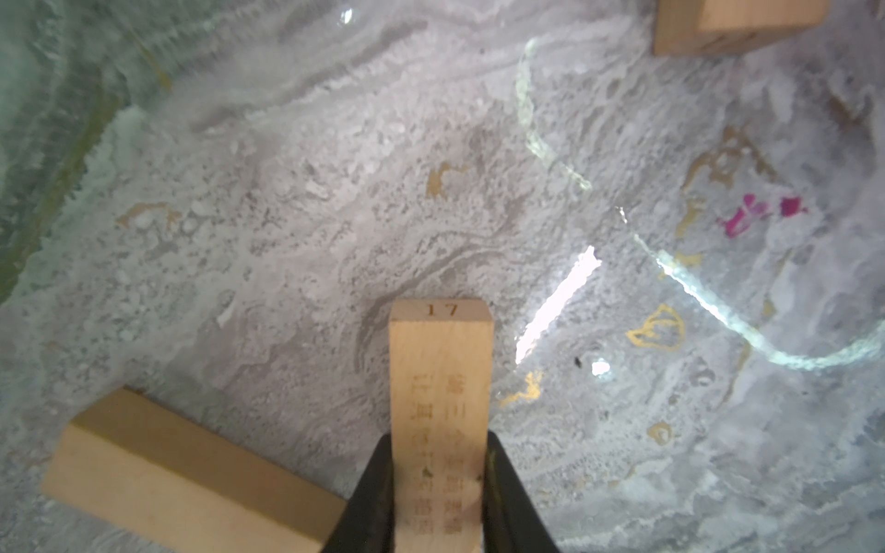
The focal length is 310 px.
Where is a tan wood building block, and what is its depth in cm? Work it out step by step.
Pixel: (440, 331)
Edge pixels: (392, 426), (487, 426)
Apparent size = 487 − 392 = 95 px
True size ≈ 2.4 cm
Depth = focal length × true size / apparent size = 310 × 2.4 / 95 = 7.8 cm
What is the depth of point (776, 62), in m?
0.07
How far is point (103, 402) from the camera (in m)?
0.08
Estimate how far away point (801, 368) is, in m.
0.09
